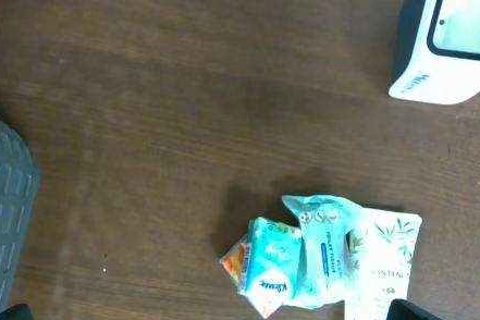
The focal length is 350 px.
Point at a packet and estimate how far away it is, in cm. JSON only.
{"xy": [327, 213], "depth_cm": 35.5}
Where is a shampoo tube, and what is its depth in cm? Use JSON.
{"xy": [384, 233], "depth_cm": 37.1}
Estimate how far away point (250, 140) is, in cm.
39.9
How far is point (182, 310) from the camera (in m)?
0.382
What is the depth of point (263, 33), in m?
0.410
